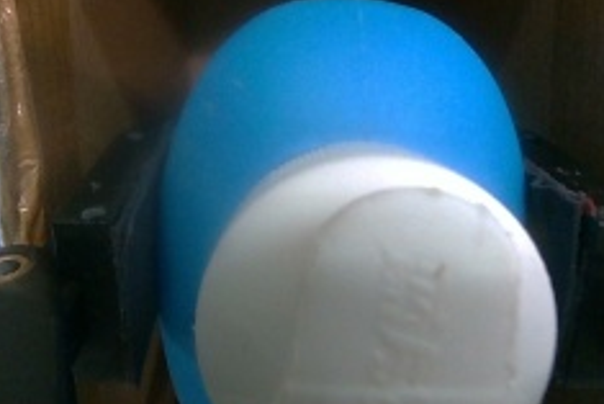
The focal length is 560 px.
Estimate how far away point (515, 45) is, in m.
0.121
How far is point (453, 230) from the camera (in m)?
0.056
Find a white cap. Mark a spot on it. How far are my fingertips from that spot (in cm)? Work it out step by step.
Where the fingertips would meet: at (317, 161), depth ≈ 11.4 cm
White cap: at (373, 322), depth ≈ 5.7 cm
Ahead = object depth − fingertip depth = 5.7 − 11.4 = -5.7 cm
Right of the fingertips ≈ 0.1 cm
Down from the fingertips ≈ 1.3 cm
Distance = √(ahead² + right² + down²) = √((-5.7)² + 0.1² + 1.3²) = 5.8 cm
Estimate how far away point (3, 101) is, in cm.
7.9
